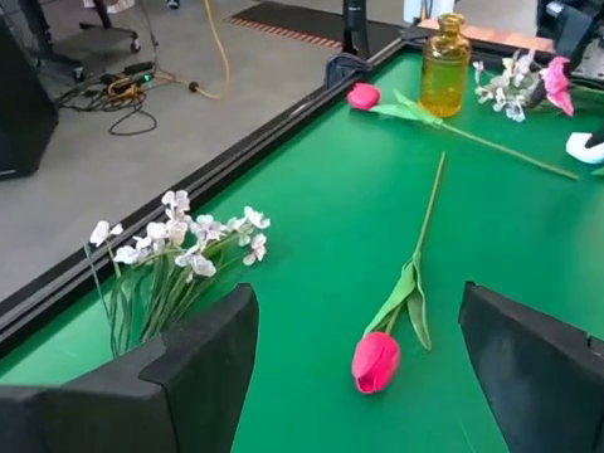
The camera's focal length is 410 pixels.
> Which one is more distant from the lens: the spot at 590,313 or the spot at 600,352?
the spot at 590,313
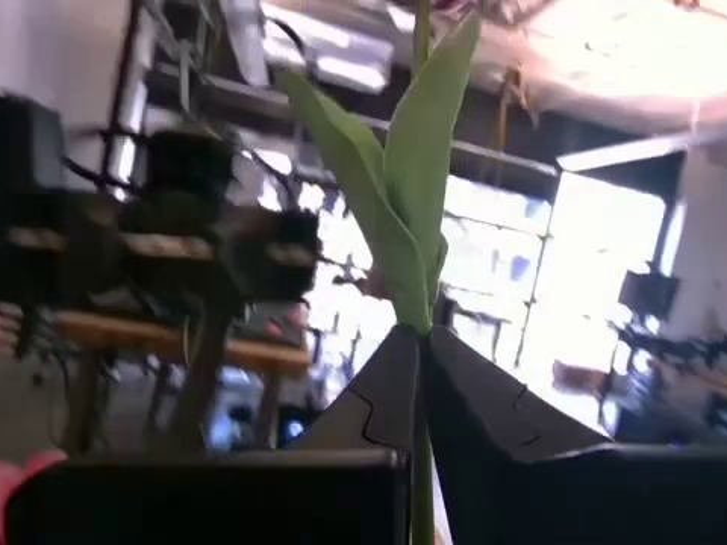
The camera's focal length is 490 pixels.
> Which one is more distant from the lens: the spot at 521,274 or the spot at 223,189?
the spot at 521,274
